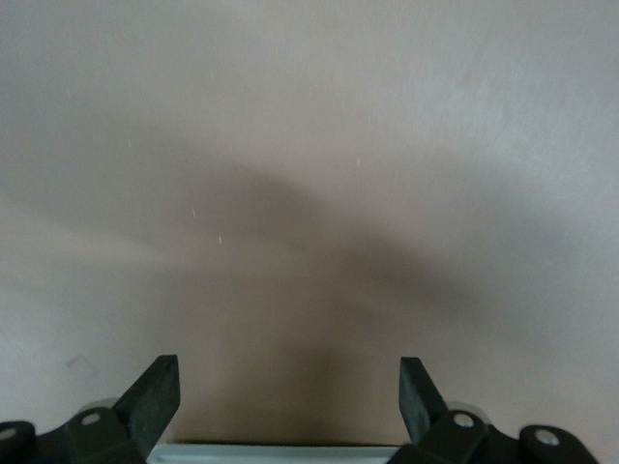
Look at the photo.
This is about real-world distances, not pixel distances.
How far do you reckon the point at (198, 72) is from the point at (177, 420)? 0.297 m
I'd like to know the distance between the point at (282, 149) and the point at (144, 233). 0.115 m
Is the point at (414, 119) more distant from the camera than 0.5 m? no
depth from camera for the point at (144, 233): 0.261 m
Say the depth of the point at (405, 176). 0.246 m
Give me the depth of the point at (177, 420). 0.340 m
